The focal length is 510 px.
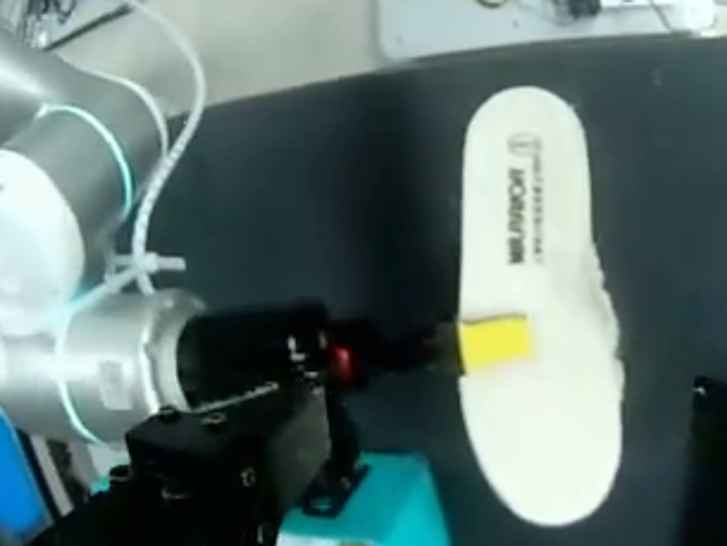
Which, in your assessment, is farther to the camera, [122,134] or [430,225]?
[430,225]

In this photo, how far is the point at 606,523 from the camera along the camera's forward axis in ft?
1.498

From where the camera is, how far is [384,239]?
490 millimetres

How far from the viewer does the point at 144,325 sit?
268 millimetres

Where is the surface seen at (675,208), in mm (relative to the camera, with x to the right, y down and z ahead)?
(273, -54, 381)

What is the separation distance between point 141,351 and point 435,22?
105.0 cm

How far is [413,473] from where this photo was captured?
0.489 meters

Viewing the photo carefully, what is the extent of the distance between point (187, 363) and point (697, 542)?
54.5cm

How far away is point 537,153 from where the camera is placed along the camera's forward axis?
24.8 cm

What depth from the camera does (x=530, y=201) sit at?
25.0 cm

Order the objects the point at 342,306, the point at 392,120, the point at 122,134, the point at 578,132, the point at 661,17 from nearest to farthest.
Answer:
1. the point at 578,132
2. the point at 122,134
3. the point at 392,120
4. the point at 342,306
5. the point at 661,17

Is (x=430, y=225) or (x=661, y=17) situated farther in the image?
(x=661, y=17)

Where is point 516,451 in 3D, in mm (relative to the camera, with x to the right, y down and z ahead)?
(77, 98, 252)

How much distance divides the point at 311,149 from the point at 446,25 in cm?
73.8

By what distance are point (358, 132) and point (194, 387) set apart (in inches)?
12.19

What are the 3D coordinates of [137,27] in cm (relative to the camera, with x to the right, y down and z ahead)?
(-87.0, -81.1, 152.7)

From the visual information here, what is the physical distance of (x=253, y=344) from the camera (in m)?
0.246

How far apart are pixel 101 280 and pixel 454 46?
0.983 metres

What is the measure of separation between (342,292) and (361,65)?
35.43 inches

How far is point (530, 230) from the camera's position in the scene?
0.251 m

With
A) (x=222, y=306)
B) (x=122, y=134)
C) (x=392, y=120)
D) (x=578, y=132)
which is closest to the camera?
(x=578, y=132)

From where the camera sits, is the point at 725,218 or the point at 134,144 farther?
the point at 725,218

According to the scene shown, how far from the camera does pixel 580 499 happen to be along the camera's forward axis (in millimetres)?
244
